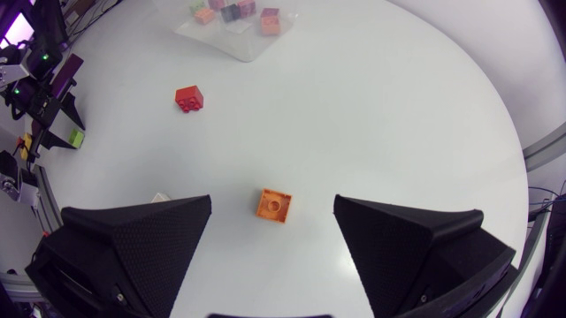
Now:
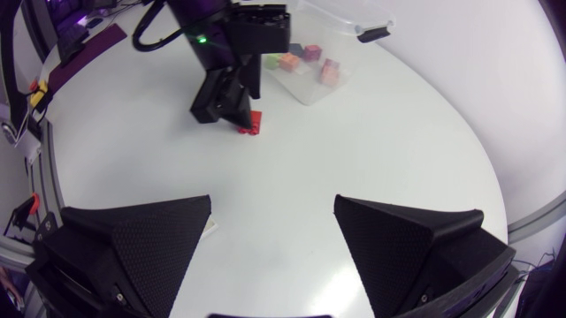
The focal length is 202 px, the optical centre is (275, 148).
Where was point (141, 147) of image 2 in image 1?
[109, 156]
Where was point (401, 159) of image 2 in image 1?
[373, 93]
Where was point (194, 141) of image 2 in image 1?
[147, 136]
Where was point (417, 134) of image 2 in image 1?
[391, 61]
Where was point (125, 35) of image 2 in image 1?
[82, 61]
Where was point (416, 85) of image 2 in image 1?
[382, 11]
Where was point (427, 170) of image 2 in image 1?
[411, 99]
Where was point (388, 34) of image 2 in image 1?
out of view
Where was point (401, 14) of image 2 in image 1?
out of view
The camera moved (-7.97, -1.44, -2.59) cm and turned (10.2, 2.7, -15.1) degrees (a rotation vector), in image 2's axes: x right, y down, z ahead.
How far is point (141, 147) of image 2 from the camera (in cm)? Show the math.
Same point in image 1: (109, 156)
Lens distortion: too large to triangulate
Depth ≈ 26.7 cm
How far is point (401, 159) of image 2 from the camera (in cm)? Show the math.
Same point in image 1: (373, 93)
Lens distortion: too large to triangulate
Depth ≈ 31.2 cm
